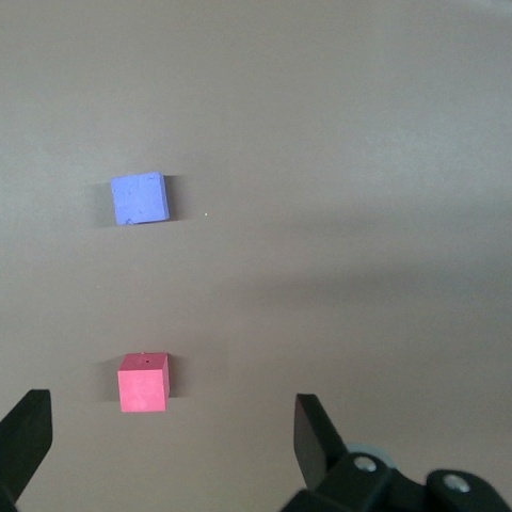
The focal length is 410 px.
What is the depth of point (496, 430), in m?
0.61
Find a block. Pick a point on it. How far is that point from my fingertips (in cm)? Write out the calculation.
Where the fingertips would meet: at (173, 416), depth ≈ 16.4 cm
Block: at (143, 372), depth ≈ 54.3 cm
Ahead = object depth − fingertip depth = 54.3 − 16.4 = 37.9 cm
Right of the fingertips ≈ -6.3 cm
Down from the fingertips ≈ 8.5 cm
Distance = √(ahead² + right² + down²) = √(37.9² + (-6.3)² + 8.5²) = 39.3 cm
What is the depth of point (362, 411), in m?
0.61
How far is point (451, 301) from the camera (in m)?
0.58
